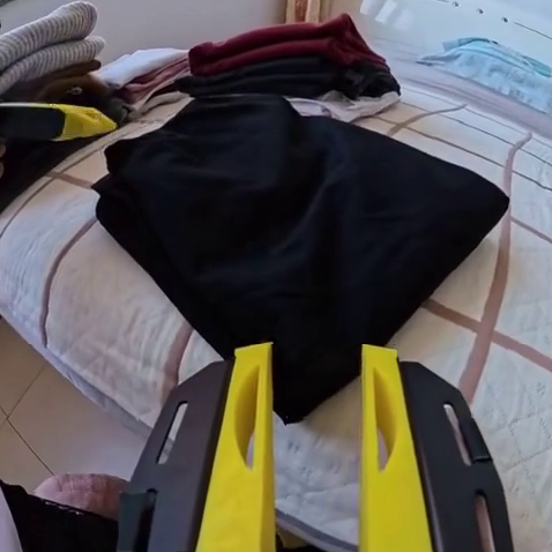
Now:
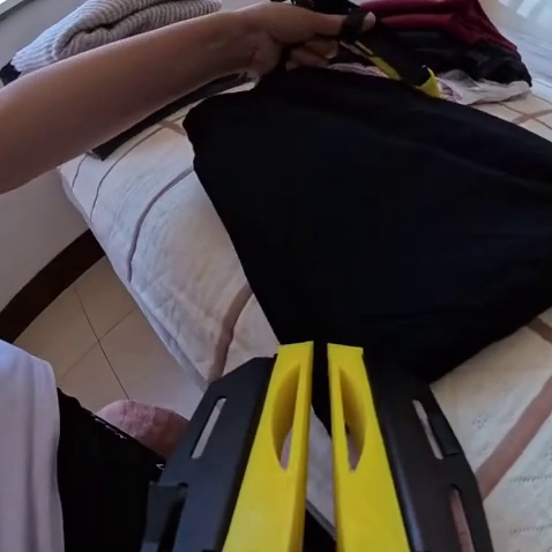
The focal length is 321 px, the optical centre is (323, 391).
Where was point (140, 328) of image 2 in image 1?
[47, 396]
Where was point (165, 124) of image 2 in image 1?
[55, 175]
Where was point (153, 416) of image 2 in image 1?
[90, 484]
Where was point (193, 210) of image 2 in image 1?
[107, 262]
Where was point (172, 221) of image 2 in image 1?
[86, 276]
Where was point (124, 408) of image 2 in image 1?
[58, 483]
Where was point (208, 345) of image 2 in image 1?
[152, 395]
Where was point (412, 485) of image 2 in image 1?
moved
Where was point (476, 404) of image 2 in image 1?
hidden
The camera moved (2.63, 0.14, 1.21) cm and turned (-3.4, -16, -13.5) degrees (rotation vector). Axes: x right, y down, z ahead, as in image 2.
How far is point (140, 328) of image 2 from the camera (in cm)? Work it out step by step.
Same point in image 1: (47, 396)
Lens distortion: too large to triangulate
Depth by eye ≈ 84.5 cm
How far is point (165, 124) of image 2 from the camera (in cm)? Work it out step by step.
Same point in image 1: (55, 175)
Lens distortion: too large to triangulate
Depth by eye ≈ 30.7 cm
